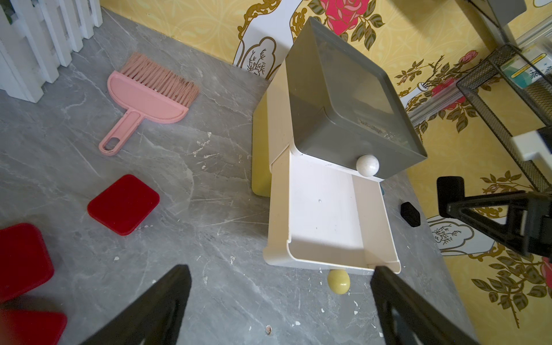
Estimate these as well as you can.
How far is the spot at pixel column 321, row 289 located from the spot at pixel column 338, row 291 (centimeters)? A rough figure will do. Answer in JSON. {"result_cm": 12}
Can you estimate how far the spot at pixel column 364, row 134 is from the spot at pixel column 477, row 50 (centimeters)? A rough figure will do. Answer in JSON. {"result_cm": 70}
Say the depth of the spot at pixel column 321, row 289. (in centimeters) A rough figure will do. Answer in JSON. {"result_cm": 35}
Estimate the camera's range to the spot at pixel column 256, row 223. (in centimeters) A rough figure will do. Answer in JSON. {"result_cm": 34}
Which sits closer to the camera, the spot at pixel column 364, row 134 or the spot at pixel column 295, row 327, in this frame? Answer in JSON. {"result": "spot at pixel column 364, row 134"}
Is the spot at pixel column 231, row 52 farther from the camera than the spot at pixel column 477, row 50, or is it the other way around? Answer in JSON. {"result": "spot at pixel column 477, row 50"}
